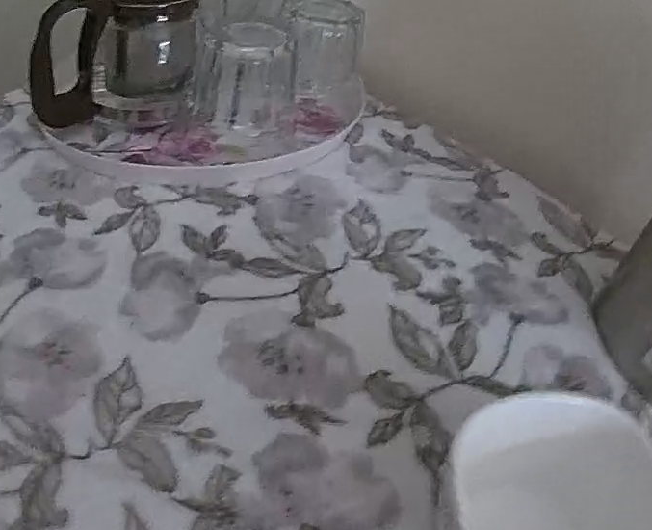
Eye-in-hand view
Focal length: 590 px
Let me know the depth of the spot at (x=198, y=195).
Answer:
39.5 cm.
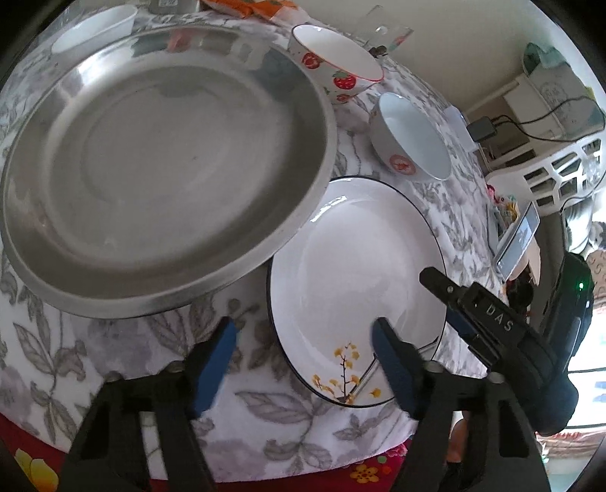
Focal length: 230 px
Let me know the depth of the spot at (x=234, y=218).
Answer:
12.7 cm.
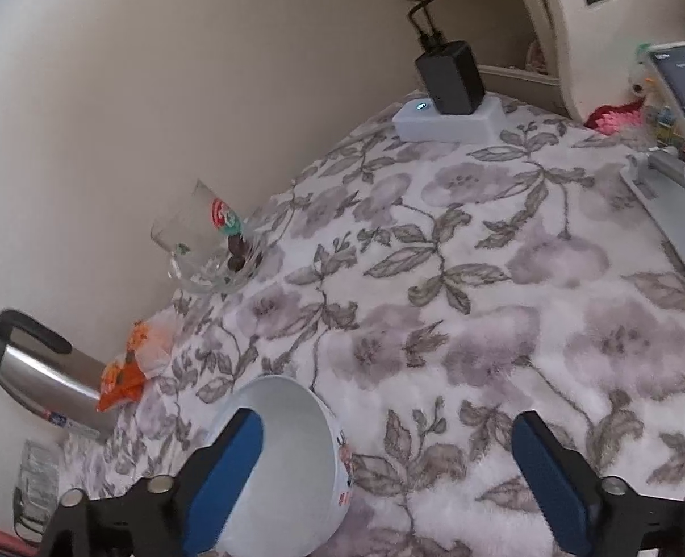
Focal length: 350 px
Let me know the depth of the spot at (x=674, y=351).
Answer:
12.0 cm.
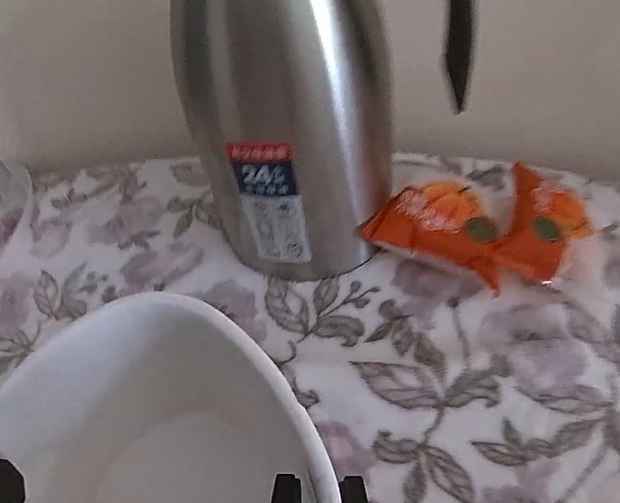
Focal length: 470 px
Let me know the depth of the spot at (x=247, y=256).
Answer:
33.4 cm.
